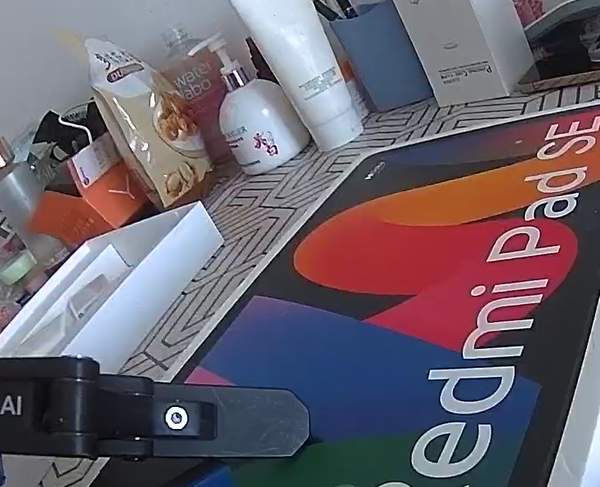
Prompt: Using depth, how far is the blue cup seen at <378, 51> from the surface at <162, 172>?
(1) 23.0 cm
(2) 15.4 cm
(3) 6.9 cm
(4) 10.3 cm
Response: (1)

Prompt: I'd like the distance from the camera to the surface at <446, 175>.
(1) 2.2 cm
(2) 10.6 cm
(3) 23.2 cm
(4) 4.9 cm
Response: (3)

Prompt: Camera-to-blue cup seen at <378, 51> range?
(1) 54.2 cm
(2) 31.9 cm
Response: (1)

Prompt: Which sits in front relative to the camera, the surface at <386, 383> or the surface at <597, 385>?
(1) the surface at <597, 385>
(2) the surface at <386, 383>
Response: (1)

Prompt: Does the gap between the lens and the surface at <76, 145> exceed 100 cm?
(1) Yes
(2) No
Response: (2)

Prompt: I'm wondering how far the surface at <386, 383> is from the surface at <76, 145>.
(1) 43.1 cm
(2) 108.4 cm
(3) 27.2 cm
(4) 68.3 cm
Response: (4)

